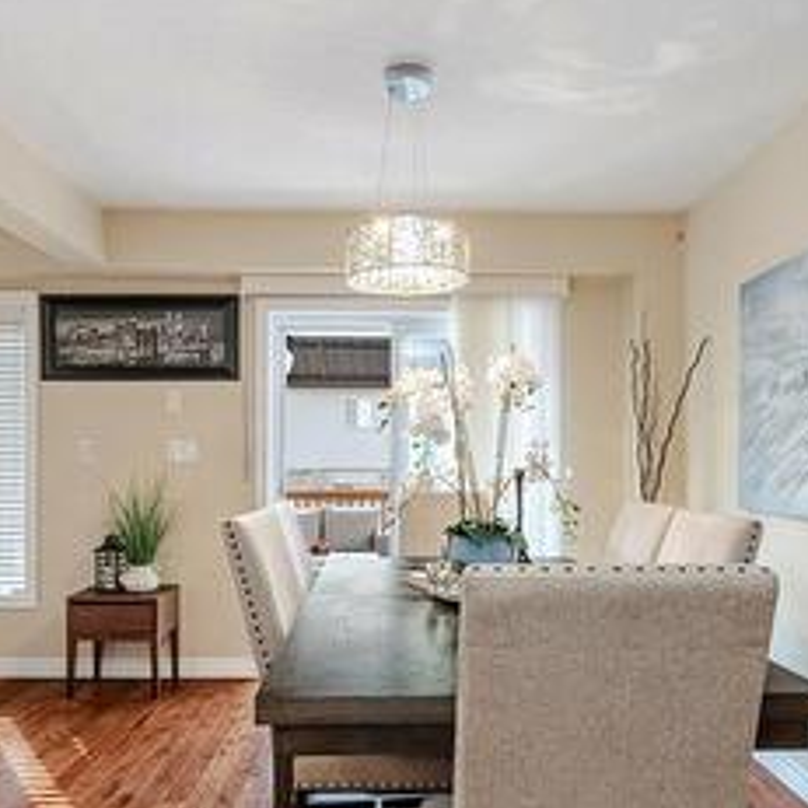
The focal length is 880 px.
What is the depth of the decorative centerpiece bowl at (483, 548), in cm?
260.7
